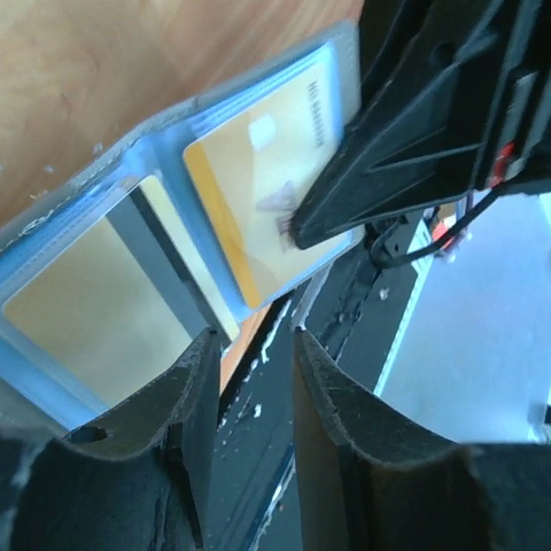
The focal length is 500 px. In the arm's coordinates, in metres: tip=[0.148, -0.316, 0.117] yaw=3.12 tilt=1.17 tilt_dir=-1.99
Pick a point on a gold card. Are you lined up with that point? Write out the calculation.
Gold card: pixel (88, 310)
Where the gripper would land if lowered straight down: (96, 336)
Offset right in the picture ~ -0.039 m
Offset up in the picture ~ 0.008 m
Picture right, in the arm's axes = (cos(yaw), sin(yaw)) = (cos(3.12), sin(3.12)) = (-1.000, 0.022)
Picture up, in the arm's axes = (-sin(yaw), cos(yaw)) = (-0.022, -1.000)
Move = offset right * picture right + offset up * picture up = -0.039 * (-1.000, 0.022) + 0.008 * (-0.022, -1.000) = (0.039, -0.009) m
Goal = tip + move = (0.148, -0.316) + (0.039, -0.009) = (0.187, -0.325) m
Distance to move = sqrt(0.039**2 + (-0.009)**2) = 0.040 m
Lined up (within 0.02 m)? 0.040 >= 0.02, so no
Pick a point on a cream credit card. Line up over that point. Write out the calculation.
Cream credit card: pixel (257, 160)
Where the gripper would land if lowered straight down: (96, 336)
Offset right in the picture ~ 0.002 m
Offset up in the picture ~ 0.057 m
Picture right, in the arm's axes = (cos(yaw), sin(yaw)) = (cos(3.12), sin(3.12)) = (-1.000, 0.022)
Picture up, in the arm's axes = (-sin(yaw), cos(yaw)) = (-0.022, -1.000)
Move = offset right * picture right + offset up * picture up = 0.002 * (-1.000, 0.022) + 0.057 * (-0.022, -1.000) = (-0.003, -0.057) m
Goal = tip + move = (0.148, -0.316) + (-0.003, -0.057) = (0.145, -0.373) m
Distance to move = sqrt((-0.003)**2 + (-0.057)**2) = 0.057 m
Lined up already (within 0.02 m)? 0.057 >= 0.02, so no
